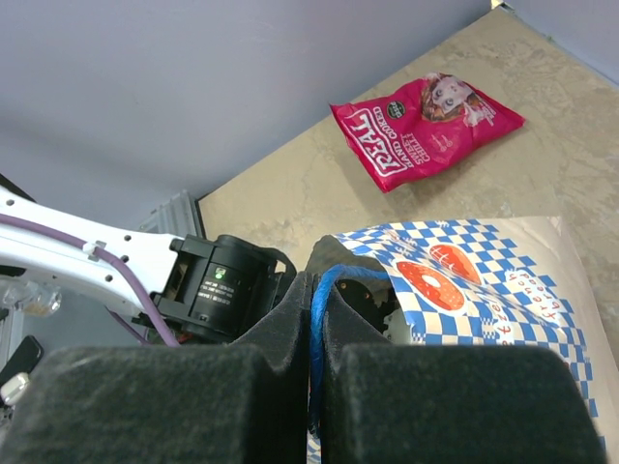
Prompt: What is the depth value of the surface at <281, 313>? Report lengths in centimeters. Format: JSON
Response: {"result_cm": 9.8}

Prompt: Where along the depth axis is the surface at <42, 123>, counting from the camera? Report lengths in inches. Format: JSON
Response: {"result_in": 24.4}

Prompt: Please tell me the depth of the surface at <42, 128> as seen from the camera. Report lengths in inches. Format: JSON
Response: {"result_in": 24.7}

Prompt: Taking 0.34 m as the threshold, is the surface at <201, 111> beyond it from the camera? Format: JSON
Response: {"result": true}

